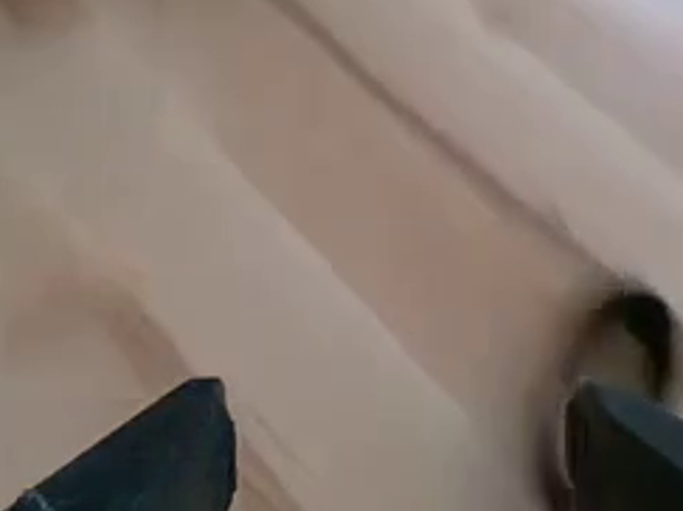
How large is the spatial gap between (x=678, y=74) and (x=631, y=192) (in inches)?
1.70

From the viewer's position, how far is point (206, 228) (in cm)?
24.7

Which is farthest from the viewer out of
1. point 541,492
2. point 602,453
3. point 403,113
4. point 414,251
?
point 403,113

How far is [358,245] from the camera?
24.1cm

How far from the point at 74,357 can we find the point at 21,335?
17mm

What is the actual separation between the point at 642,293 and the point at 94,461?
17.6 cm

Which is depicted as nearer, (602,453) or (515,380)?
(602,453)

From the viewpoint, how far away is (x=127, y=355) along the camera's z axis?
230 mm

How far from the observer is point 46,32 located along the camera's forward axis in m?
0.29

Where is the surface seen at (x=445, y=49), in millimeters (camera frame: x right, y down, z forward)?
(31, -61, 271)

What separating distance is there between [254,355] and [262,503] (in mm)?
37

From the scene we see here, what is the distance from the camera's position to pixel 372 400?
8.64 inches

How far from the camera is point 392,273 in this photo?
236 mm

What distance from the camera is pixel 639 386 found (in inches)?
8.50

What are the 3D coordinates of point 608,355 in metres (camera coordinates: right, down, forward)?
(0.064, 0.024, 0.220)

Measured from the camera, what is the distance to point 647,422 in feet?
0.30

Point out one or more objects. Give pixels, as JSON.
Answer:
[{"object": "small black rubber band", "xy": [628, 343]}]

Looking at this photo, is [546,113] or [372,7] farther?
[372,7]
